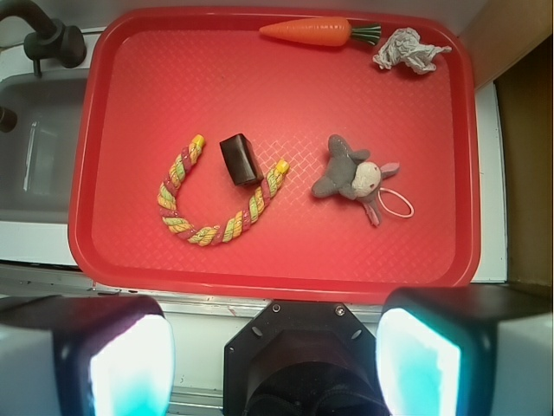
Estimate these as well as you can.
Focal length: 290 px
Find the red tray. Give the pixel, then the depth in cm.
(130,53), 31.0 centimetres
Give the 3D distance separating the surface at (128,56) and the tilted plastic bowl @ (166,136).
No tilted plastic bowl in view, so I can't say.
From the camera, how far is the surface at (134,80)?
I'd say 30.7 centimetres.
